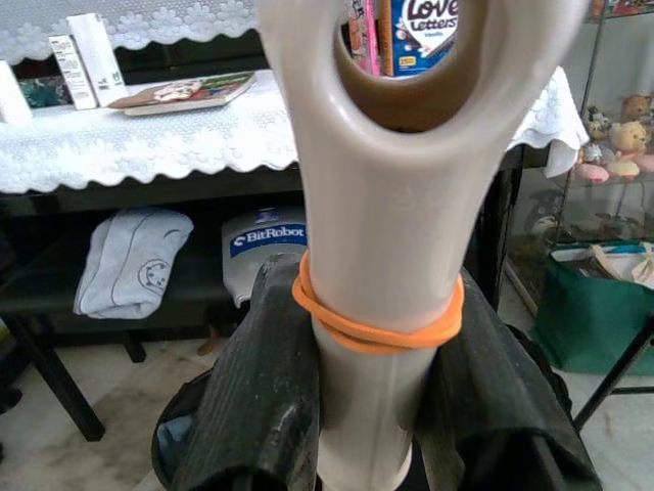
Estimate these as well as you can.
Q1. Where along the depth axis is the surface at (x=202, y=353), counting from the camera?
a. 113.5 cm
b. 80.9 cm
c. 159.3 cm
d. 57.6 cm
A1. a.

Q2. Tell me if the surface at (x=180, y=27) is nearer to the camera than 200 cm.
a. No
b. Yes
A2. b.

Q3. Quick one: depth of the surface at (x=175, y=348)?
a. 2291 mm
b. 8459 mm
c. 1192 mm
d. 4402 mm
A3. c.

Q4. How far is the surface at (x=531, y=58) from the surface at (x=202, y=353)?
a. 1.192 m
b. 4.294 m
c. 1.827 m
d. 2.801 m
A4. a.

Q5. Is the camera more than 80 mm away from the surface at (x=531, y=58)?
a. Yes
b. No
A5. b.

